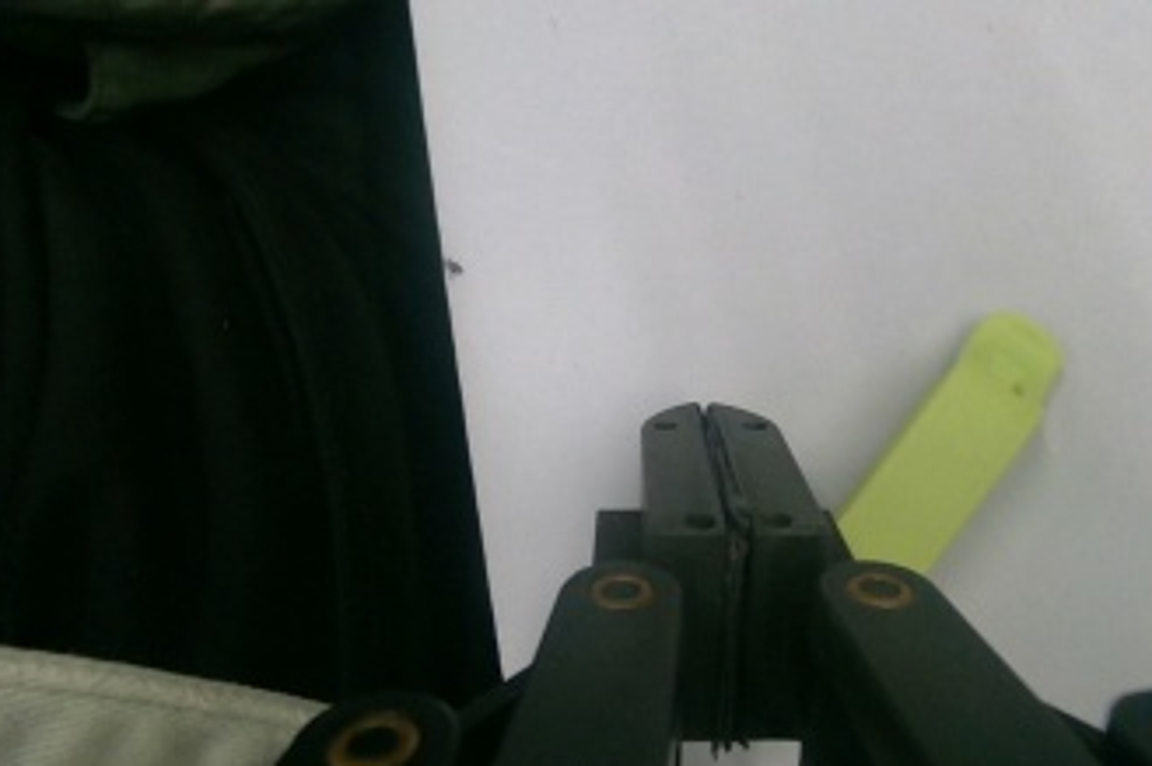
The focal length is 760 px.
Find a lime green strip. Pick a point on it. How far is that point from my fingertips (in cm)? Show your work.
Where the fingertips would meet: pixel (695, 478), depth ≈ 11.2 cm
Lime green strip: pixel (954, 449), depth ≈ 10.6 cm
Ahead = object depth − fingertip depth = 10.6 − 11.2 = -0.6 cm
Right of the fingertips ≈ 3.6 cm
Down from the fingertips ≈ -0.4 cm
Total distance = √(ahead² + right² + down²) = √((-0.6)² + 3.6² + (-0.4)²) = 3.7 cm
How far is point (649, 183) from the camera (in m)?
0.125
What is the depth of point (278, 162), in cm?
21.5
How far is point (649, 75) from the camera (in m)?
0.130
